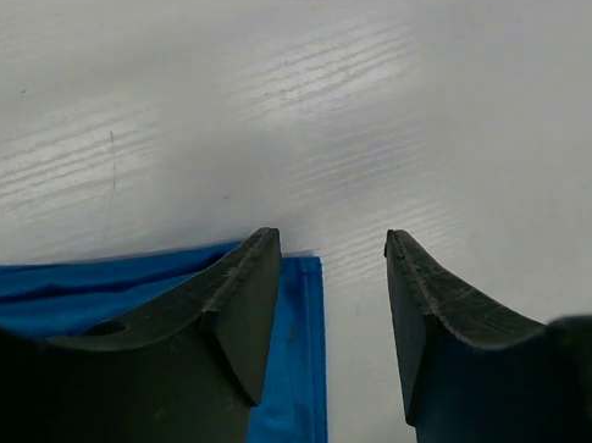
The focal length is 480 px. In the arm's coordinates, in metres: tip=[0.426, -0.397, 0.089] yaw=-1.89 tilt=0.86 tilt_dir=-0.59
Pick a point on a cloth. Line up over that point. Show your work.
Cloth: pixel (32, 300)
Where the gripper would land: (291, 212)
Error right in the picture ≈ -0.105 m
Error up in the picture ≈ -0.030 m
Picture right, in the arm's axes = (cos(yaw), sin(yaw)) = (cos(-1.89), sin(-1.89)) = (-0.314, -0.949)
Picture up, in the arm's axes = (-sin(yaw), cos(yaw)) = (0.949, -0.314)
Move = error right · picture right + error up · picture up = -0.105 · (-0.314, -0.949) + (-0.030) · (0.949, -0.314) = (0.005, 0.109) m
Goal = tip + move = (0.426, -0.397) + (0.005, 0.109) = (0.431, -0.288) m
Distance to move = √(0.005² + 0.109²) = 0.109 m
Lined up to begin with (within 0.02 m)? 0.109 ≥ 0.02, so no
